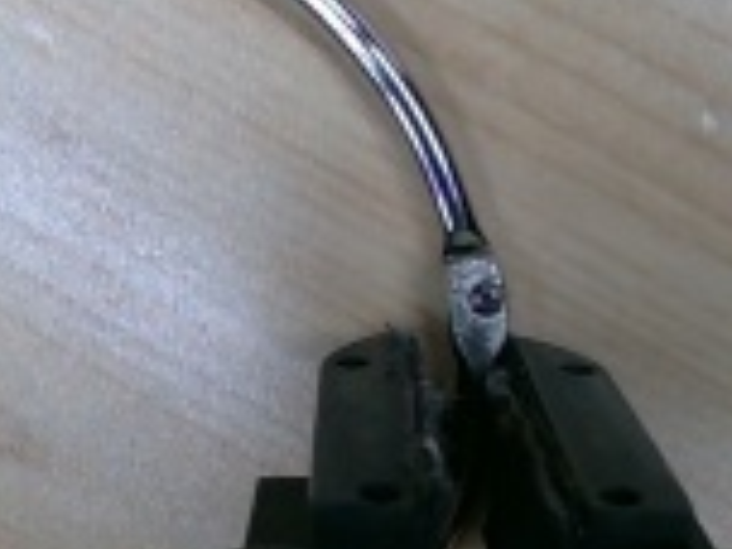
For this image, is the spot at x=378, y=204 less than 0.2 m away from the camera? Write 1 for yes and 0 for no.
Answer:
1
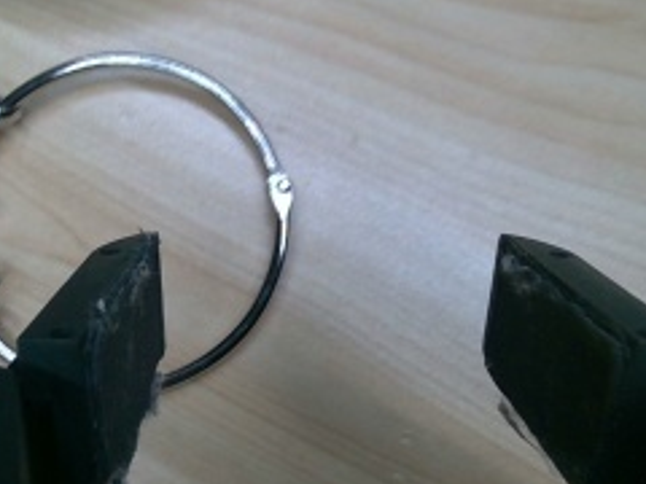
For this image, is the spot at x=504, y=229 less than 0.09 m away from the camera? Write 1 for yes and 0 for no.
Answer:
0
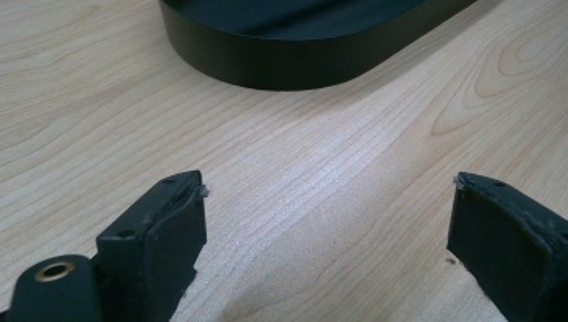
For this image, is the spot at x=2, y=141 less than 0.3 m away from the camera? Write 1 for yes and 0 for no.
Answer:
1
